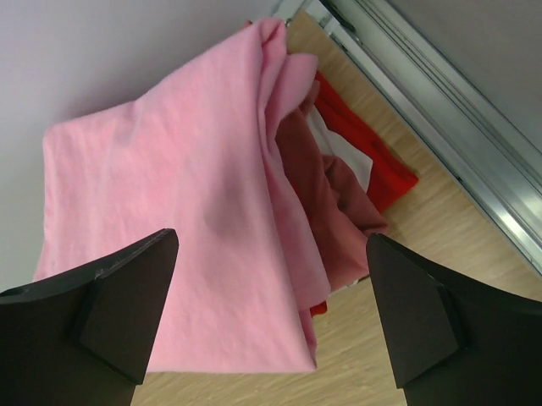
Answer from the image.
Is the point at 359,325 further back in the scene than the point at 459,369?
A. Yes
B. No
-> A
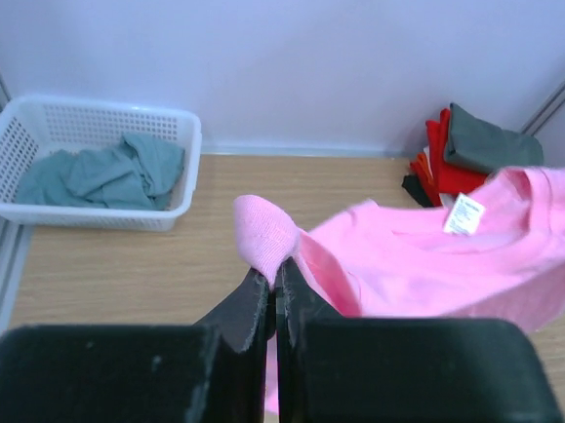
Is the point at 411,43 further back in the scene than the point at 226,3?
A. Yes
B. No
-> A
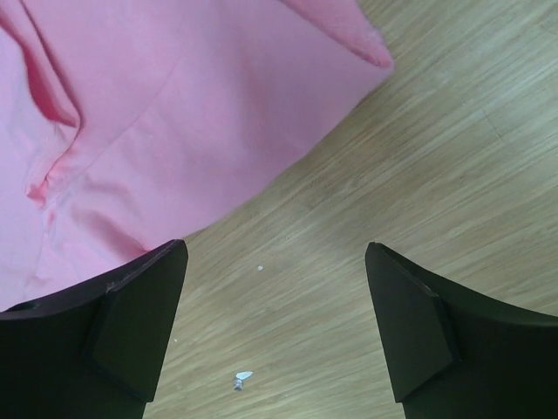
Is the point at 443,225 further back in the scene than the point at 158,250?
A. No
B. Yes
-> B
